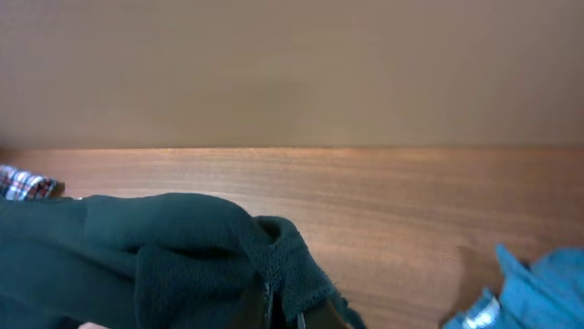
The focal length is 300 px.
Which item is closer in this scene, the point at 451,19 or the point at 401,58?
the point at 451,19

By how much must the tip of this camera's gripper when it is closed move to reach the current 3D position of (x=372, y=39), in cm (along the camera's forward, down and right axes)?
(22.2, -16.8, 9.0)

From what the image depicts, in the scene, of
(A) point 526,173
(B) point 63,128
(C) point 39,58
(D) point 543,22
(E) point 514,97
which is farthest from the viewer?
(B) point 63,128

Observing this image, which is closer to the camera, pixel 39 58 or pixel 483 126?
pixel 483 126

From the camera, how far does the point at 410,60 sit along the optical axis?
329 mm

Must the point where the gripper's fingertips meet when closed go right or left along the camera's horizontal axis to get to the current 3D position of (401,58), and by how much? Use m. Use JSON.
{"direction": "right", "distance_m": 0.126}

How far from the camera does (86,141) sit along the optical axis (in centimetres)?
67.5

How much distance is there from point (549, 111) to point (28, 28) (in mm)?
685

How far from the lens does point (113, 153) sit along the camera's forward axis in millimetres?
671

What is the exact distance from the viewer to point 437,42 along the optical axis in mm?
304

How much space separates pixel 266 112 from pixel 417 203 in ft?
0.840

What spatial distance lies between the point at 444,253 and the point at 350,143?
20.9 cm

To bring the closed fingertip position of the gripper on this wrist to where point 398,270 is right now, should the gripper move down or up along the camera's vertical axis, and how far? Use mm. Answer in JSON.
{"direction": "down", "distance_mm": 99}

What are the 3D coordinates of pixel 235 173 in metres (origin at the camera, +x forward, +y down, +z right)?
(0.535, 0.017, -0.096)

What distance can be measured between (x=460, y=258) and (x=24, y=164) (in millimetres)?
987

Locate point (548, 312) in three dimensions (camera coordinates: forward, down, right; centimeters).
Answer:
(26.4, 13.3, 23.4)

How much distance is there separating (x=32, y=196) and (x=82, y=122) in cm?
19.3

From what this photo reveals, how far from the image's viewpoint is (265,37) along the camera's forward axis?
341mm

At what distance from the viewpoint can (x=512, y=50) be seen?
29.6 centimetres

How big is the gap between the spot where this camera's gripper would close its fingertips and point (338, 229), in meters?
0.339

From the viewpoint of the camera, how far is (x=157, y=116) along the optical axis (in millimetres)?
529

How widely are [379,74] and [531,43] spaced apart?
0.479 ft

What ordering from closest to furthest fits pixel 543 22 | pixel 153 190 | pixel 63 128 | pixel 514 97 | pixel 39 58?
pixel 543 22 < pixel 514 97 < pixel 39 58 < pixel 153 190 < pixel 63 128

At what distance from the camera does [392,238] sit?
0.393m

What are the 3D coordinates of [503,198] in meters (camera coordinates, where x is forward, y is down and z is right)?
(0.379, 0.045, 0.277)

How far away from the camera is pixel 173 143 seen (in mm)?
601
